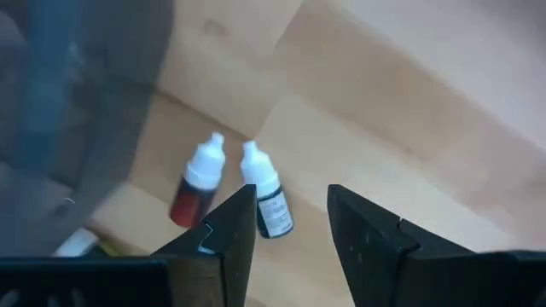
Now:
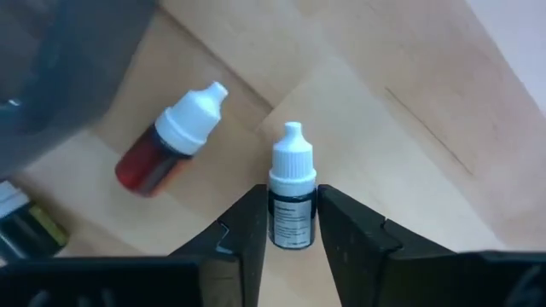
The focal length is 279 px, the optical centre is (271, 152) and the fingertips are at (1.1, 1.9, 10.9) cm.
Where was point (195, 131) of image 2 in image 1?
[211, 172]
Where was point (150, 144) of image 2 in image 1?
[187, 191]
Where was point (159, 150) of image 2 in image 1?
[193, 193]
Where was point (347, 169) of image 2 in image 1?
[317, 168]
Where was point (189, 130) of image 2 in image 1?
[207, 172]
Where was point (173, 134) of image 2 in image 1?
[198, 179]
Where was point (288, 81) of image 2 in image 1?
[257, 118]
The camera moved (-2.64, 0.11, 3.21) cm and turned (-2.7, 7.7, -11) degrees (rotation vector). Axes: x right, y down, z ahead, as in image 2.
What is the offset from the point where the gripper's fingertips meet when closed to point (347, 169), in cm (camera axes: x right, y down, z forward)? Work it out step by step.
Match in image 1: (317, 168)
Lens distortion: small
Without the rotation = (317, 168) rotated by (2.7, -7.7, 11) degrees = (277, 160)
Parallax in x = 277 - 347 = -70 px
Pixels from centre = 277 - 271 = 6 px
Depth = (focal length * move right - pixels from centre * move ahead) / parallax = (279 * (-2.64) - 6 * 3.21) / (-70) = (-736.56 - 19.26) / (-70) = -755.82 / (-70) = 10.8 cm
Right of the camera = (x - centre x) * depth / focal length = (347 - 271) * 10.8 / 279 = 2.9 cm
Down from the camera = (y - centre y) * depth / focal length = (169 - 152) * 10.8 / 279 = 0.7 cm
From the fingertips = (right, down, depth) - fingertips = (2.9, 0.7, 10.8) - (1.1, 1.9, 10.9) = (1.8, -1.2, -0.1) cm
Would closing now pinch that exact spot? maybe
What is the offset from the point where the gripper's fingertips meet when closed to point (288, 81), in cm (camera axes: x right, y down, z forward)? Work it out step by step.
Match in image 1: (257, 118)
Lens distortion: small
Without the rotation = (257, 118) rotated by (2.7, -7.7, 11) degrees = (227, 98)
Parallax in x = 227 - 288 = -61 px
Pixels from centre = 227 - 271 = -44 px
Depth = (focal length * move right - pixels from centre * move ahead) / parallax = (279 * (-2.64) - (-44) * 3.21) / (-61) = (-736.56 - (-141.24)) / (-61) = -595.32 / (-61) = 9.8 cm
Right of the camera = (x - centre x) * depth / focal length = (288 - 271) * 9.8 / 279 = 0.6 cm
Down from the camera = (y - centre y) * depth / focal length = (81 - 152) * 9.8 / 279 = -2.5 cm
From the fingertips = (right, down, depth) - fingertips = (0.6, -2.5, 9.8) - (1.1, 1.9, 10.9) = (-0.5, -4.4, -1.1) cm
Would closing now pinch that exact spot? no
